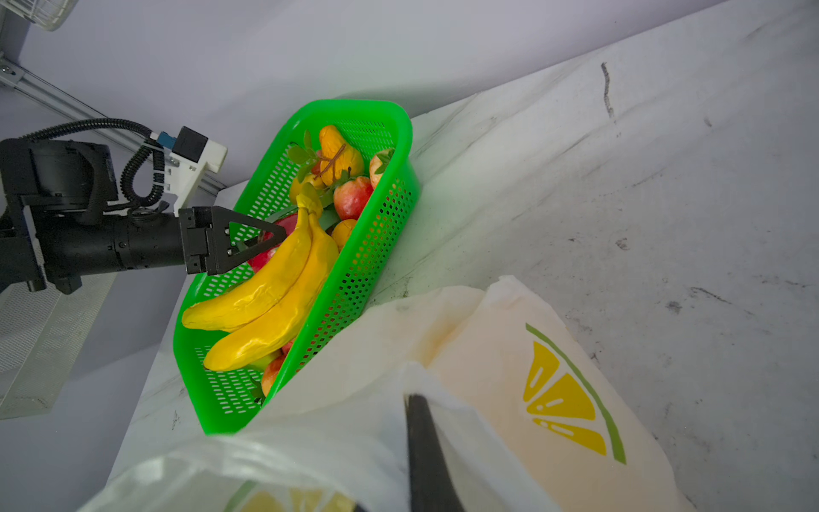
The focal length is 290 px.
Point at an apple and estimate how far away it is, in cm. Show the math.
Position in the image: (351, 196)
Opposite edges: (339, 217), (362, 176)
Apparent size = √((362 − 339)² + (217 − 176)²) = 47 px
Actual size ≈ 5.6 cm
Depth = focal length × actual size / apparent size = 290 × 5.6 / 47 = 34.6 cm
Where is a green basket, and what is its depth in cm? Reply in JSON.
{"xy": [373, 125], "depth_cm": 35.1}
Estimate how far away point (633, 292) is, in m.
0.227
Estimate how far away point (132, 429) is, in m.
0.552
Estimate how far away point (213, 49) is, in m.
0.416
